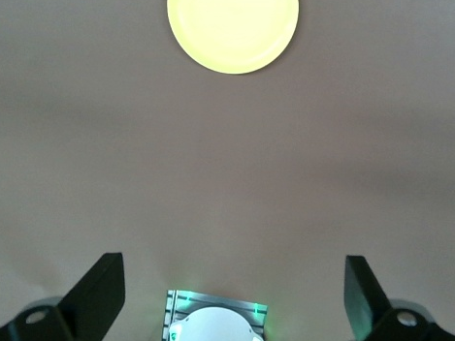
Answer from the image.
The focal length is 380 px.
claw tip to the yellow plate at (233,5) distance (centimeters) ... 45
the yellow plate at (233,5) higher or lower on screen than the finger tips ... higher
